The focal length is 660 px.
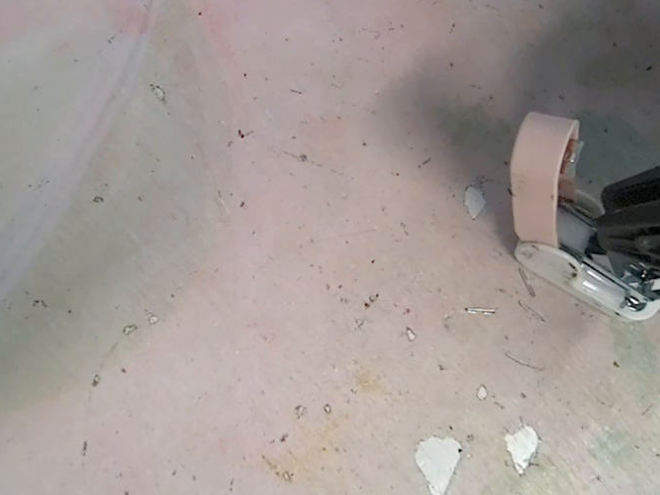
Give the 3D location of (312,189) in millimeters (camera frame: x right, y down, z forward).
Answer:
(-8, -21, 271)

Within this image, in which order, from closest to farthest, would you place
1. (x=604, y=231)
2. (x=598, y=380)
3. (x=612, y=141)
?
1. (x=604, y=231)
2. (x=598, y=380)
3. (x=612, y=141)

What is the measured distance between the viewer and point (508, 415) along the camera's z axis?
27.1cm

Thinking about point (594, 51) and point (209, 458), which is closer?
point (209, 458)

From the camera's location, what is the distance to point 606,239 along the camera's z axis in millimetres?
240

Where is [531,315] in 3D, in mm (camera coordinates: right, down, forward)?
(83, 27, 282)

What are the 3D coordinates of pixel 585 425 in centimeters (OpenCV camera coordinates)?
(10.3, 6.8, 27.7)

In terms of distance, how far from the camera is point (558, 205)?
0.251m

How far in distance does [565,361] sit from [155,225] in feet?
0.573

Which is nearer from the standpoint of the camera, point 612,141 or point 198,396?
point 198,396

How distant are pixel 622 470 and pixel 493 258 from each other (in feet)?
0.311

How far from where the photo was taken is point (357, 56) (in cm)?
28.6

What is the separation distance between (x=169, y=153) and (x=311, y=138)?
0.058 metres

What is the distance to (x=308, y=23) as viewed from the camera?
11.20 inches

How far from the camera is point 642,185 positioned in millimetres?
223

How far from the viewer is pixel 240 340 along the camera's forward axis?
25.4 centimetres

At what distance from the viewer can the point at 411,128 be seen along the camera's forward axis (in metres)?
0.286

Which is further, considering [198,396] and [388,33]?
[388,33]

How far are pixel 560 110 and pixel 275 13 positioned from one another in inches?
5.17

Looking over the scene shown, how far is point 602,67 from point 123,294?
0.754 feet

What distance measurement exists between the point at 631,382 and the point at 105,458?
0.700 feet

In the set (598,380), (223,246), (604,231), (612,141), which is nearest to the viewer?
(604,231)

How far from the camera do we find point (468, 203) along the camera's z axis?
285 millimetres
